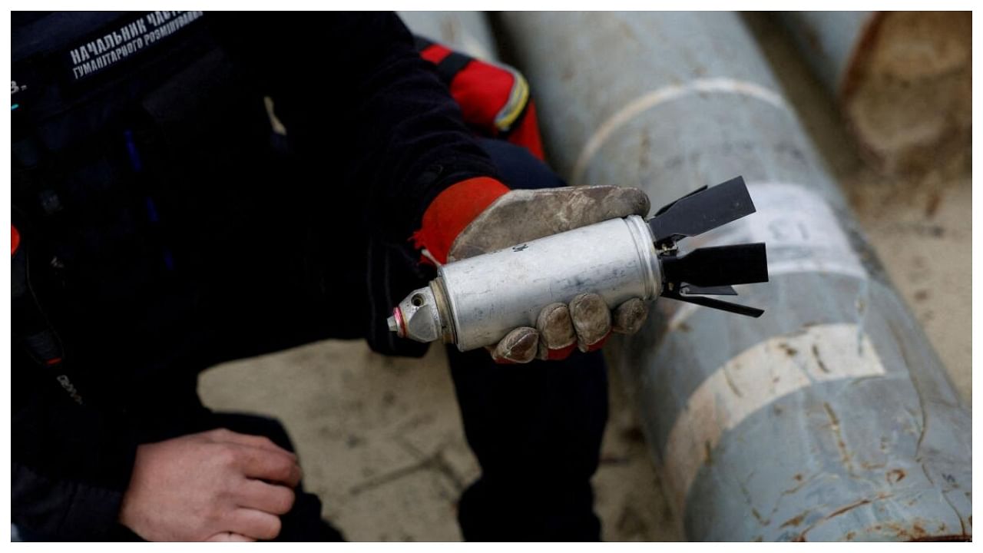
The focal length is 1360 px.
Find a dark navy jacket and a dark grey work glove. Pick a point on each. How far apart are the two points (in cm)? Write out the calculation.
Dark navy jacket: at (203, 216), depth ~ 105.0 cm
Dark grey work glove: at (541, 223), depth ~ 90.5 cm
Gap across the image ~ 25.7 cm
Depth gap = 105.0 - 90.5 = 14.5 cm
Straight-line distance = sqrt(gap across the image**2 + depth gap**2) = sqrt(25.7**2 + 14.5**2) = 29.5 cm
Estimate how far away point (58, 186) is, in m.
0.975
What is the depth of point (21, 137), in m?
0.960
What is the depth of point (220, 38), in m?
1.058
